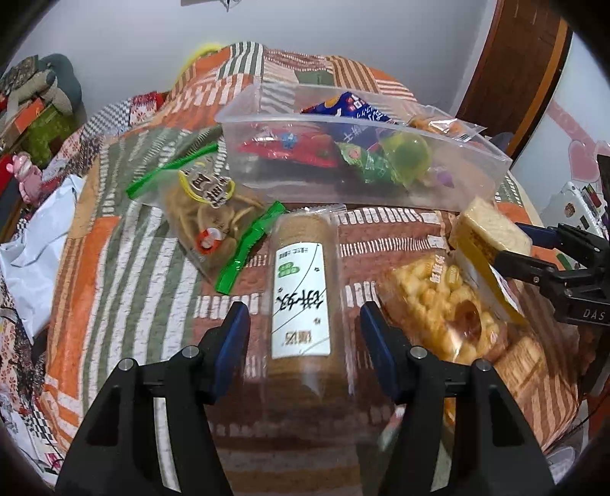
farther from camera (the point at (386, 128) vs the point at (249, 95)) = The point at (249, 95).
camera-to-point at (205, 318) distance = 126 millimetres.
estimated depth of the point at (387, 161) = 158 millimetres.
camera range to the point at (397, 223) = 180 millimetres.
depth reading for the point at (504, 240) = 139 millimetres.
